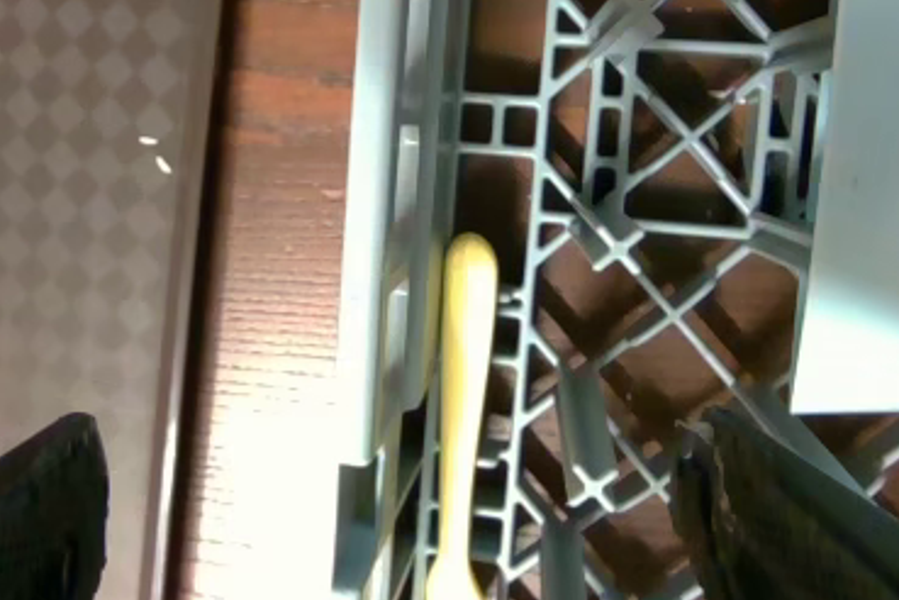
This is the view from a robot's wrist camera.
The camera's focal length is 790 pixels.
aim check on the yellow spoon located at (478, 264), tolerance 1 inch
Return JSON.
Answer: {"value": false}
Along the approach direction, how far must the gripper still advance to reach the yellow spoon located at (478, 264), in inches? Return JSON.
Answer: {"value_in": 5.4}
